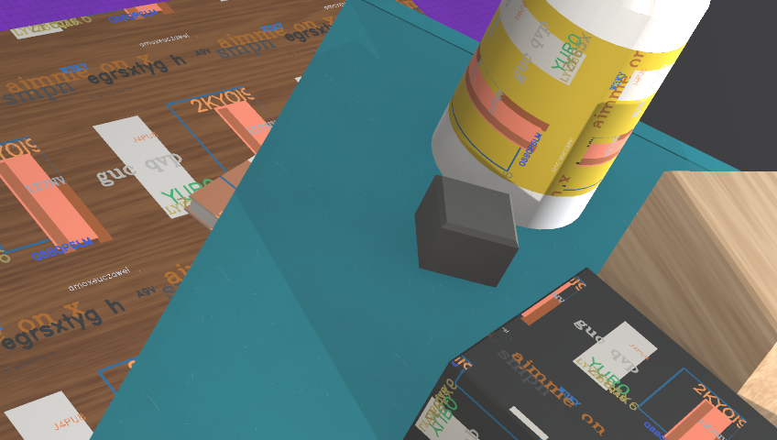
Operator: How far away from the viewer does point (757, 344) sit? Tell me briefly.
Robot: I'd say 43.8 centimeters.
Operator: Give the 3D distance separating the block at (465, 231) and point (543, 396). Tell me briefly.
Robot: 8.6 centimeters
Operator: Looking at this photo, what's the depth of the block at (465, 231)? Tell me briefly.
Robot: Its depth is about 48.6 centimeters.
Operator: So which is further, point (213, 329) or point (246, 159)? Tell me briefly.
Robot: Point (246, 159), by depth.
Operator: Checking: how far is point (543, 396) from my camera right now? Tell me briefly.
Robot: Its depth is about 41.2 centimeters.
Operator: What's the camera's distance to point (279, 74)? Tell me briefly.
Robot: That's 111.1 centimeters.
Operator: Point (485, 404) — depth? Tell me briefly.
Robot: Approximately 40.7 centimeters.
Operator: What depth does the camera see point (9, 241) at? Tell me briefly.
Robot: 90.1 centimeters from the camera.
